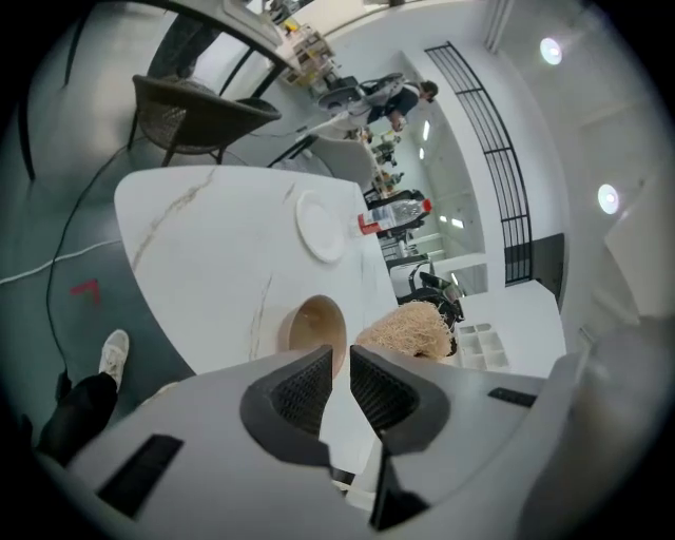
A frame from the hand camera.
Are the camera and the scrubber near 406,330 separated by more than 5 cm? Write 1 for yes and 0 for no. 1
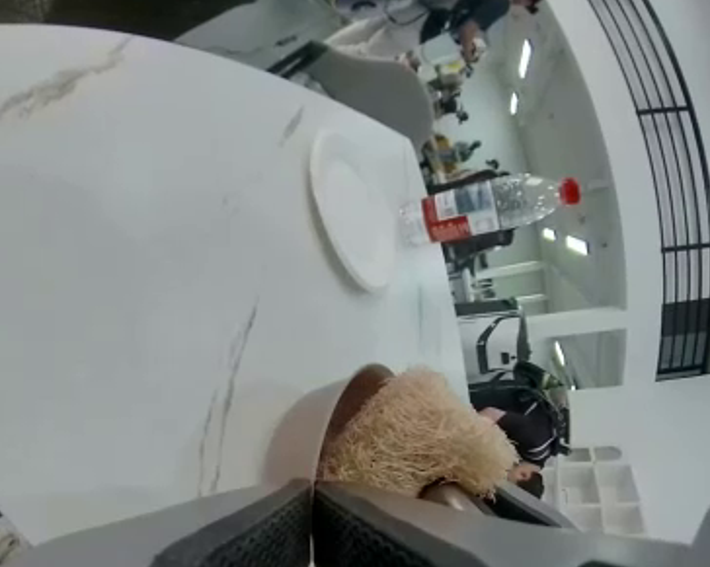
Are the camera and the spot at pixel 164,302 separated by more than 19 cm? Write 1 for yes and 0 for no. 0
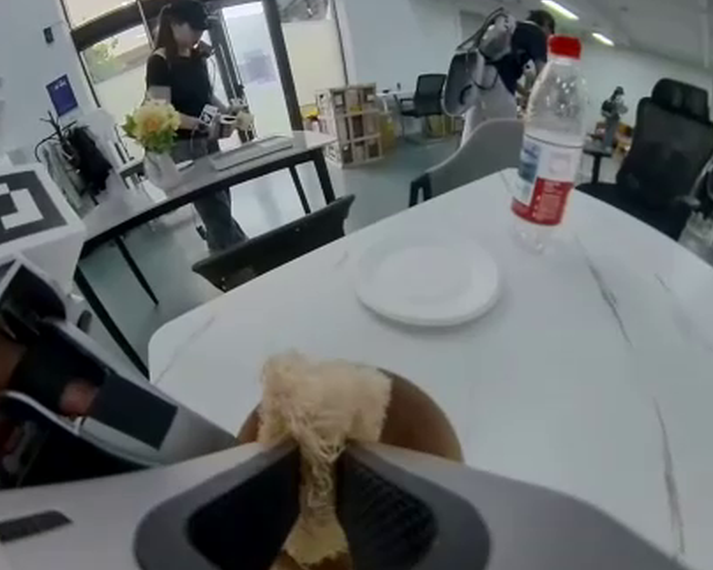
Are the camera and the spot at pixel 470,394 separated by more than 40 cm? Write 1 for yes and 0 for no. 0
